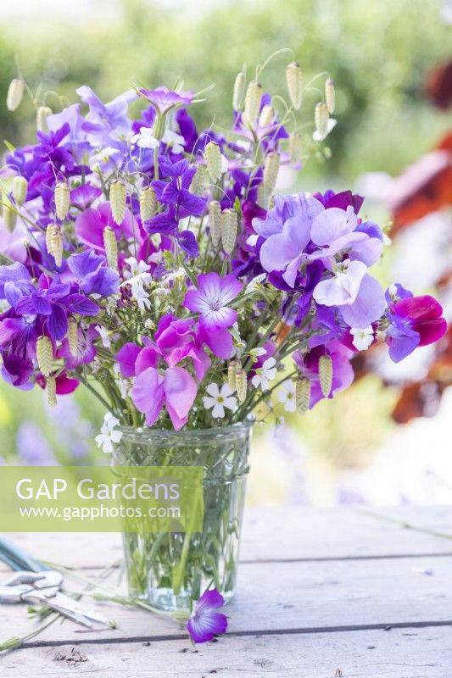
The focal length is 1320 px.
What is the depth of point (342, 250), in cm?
79.5
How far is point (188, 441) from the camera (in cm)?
88.2
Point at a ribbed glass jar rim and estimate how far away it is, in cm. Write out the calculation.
Pixel: (186, 432)
Endpoints: (123, 436), (252, 427)
Apparent size = sqrt((252 - 123)^2 + (436 - 427)^2) = 129 px
True size: about 8.6 cm
Distance from the camera = focal length * true size / apparent size = 1320 * 8.6 / 129 = 88.0 cm
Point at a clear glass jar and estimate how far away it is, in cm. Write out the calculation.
Pixel: (223, 514)
Endpoints: (175, 611), (201, 430)
Apparent size = sqrt((201 - 175)^2 + (611 - 430)^2) = 183 px
True size: about 12.6 cm
Distance from the camera = focal length * true size / apparent size = 1320 * 12.6 / 183 = 90.9 cm
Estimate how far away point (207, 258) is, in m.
0.887
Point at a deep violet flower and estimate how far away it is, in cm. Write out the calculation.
Pixel: (414, 325)
Endpoints: (389, 356), (436, 300)
Apparent size = sqrt((436 - 389)^2 + (356 - 300)^2) = 73 px
True size: about 4.6 cm
Distance from the camera = focal length * true size / apparent size = 1320 * 4.6 / 73 = 83.2 cm
